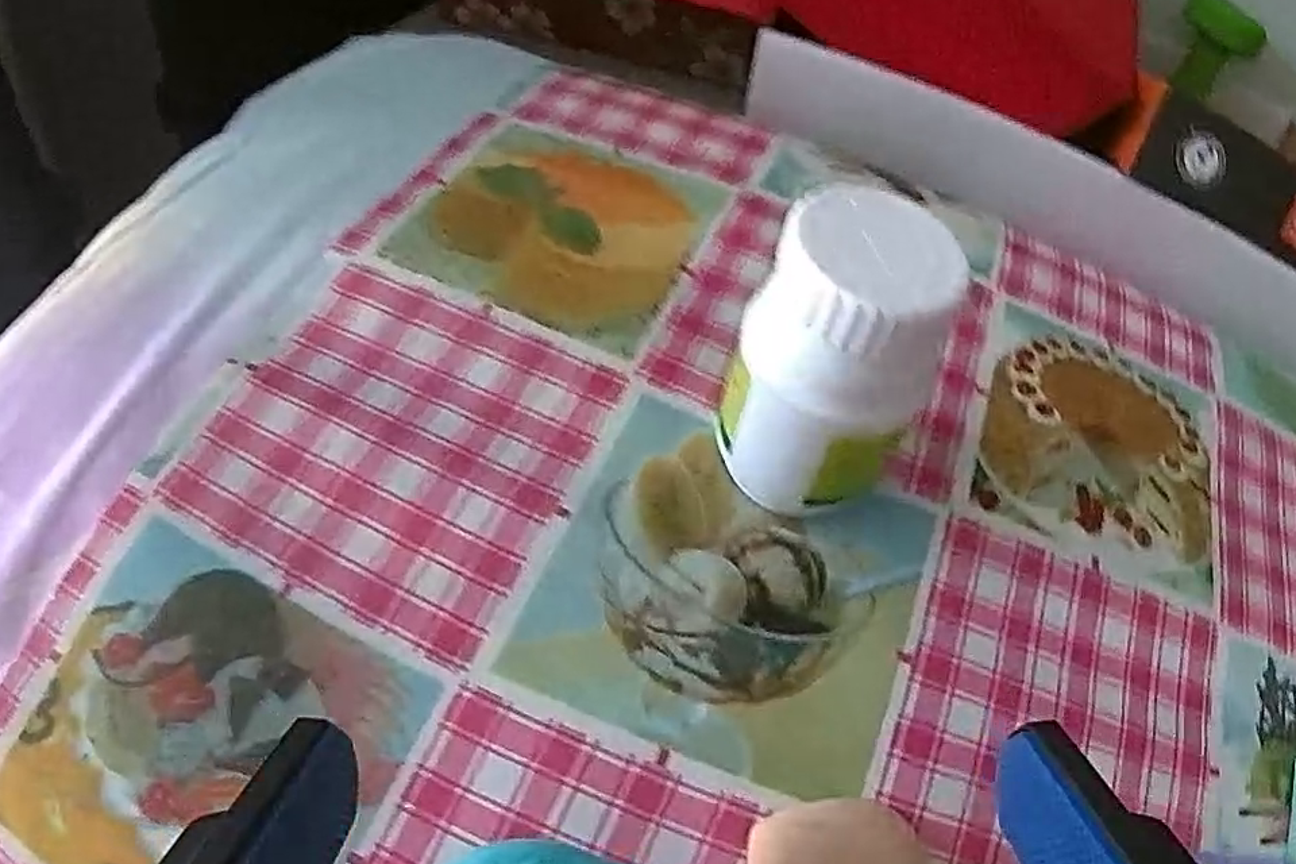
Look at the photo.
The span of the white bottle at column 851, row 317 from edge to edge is 57 mm.
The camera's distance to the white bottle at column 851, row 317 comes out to 195 mm.
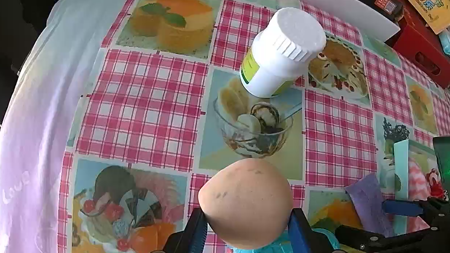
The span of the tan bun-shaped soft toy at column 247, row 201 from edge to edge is 44 mm.
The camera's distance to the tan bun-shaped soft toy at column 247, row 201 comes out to 103 mm.
